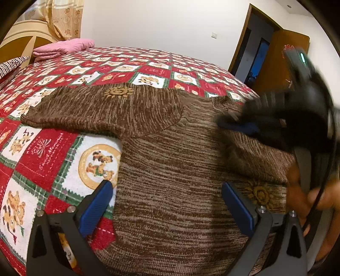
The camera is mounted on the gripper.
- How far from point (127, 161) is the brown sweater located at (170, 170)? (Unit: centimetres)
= 4.3
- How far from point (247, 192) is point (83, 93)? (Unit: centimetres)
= 30.6
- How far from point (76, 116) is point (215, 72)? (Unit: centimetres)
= 72.8
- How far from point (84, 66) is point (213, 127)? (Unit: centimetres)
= 50.5
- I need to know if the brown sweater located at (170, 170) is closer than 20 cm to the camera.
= Yes
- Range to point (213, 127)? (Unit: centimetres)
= 20.2
